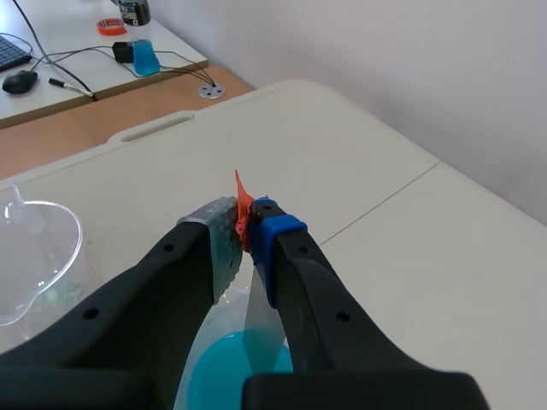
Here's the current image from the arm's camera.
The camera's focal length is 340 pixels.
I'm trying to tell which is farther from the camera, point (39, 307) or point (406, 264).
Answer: point (406, 264)
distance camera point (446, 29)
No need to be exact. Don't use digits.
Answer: forty-nine centimetres
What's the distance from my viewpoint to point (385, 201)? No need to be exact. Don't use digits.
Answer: thirty-nine centimetres
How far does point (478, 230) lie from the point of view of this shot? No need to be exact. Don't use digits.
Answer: thirty-seven centimetres
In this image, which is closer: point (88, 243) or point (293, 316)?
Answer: point (293, 316)
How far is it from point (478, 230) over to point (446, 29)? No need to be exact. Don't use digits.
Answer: thirty-one centimetres
